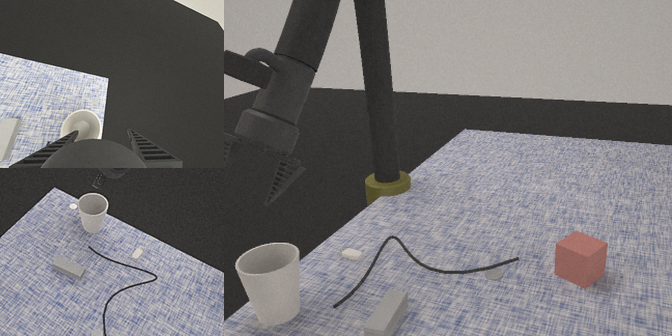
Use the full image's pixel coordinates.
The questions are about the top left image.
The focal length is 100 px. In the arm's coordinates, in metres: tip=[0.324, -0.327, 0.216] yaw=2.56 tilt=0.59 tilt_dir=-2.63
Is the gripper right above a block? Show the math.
Block: at (8, 136)
Spot straight below the gripper: (90, 132)
Offset right in the picture ≈ -0.154 m
Offset up in the picture ≈ -0.003 m
Picture right, in the arm's axes = (cos(yaw), sin(yaw)) = (cos(2.56), sin(2.56)) = (-0.836, 0.549)
Picture up, in the arm's axes = (-sin(yaw), cos(yaw)) = (-0.549, -0.836)
Move = offset right · picture right + offset up · picture up = -0.154 · (-0.836, 0.549) + (-0.003) · (-0.549, -0.836) = (0.130, -0.082) m
Target = tip + move = (0.324, -0.327) + (0.130, -0.082) = (0.454, -0.409) m
Distance to move = √(0.130² + (-0.082)²) = 0.154 m
Lined up (within 0.02 m)? 0.154 ≥ 0.02, so no
